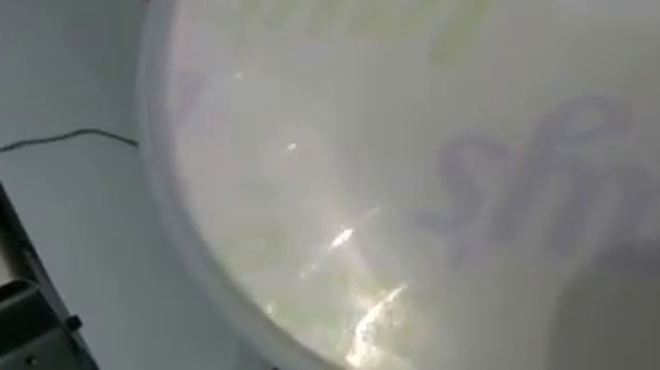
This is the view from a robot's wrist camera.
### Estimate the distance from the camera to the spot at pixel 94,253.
around 1.44 metres

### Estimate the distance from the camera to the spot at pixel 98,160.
around 1.54 metres

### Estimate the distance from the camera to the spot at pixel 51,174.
around 1.53 metres

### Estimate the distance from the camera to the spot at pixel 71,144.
around 1.56 metres

